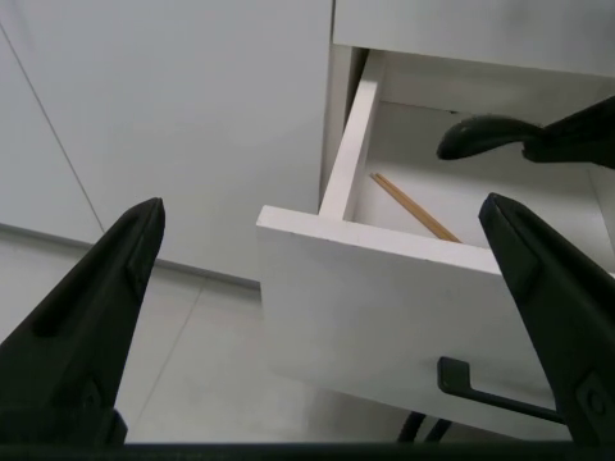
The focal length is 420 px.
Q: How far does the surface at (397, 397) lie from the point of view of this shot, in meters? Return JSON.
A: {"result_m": 0.381}
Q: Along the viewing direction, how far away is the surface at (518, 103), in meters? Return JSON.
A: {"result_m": 0.601}
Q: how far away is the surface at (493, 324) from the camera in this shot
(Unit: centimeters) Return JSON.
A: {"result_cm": 26.3}
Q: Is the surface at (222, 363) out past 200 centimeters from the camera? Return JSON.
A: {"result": false}
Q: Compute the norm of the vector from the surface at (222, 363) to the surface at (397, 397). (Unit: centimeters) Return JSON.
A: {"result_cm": 45.0}
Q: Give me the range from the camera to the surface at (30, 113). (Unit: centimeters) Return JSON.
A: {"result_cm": 56.7}
